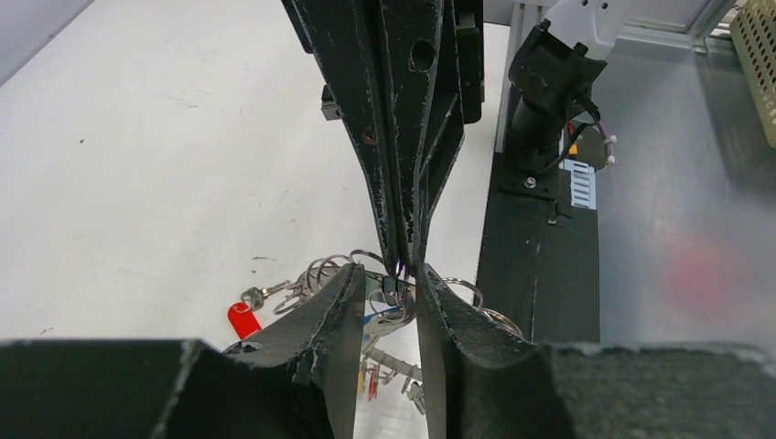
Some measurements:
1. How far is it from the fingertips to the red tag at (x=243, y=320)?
Roughly 11.6 in.
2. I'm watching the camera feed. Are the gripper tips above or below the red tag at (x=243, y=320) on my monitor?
Above.
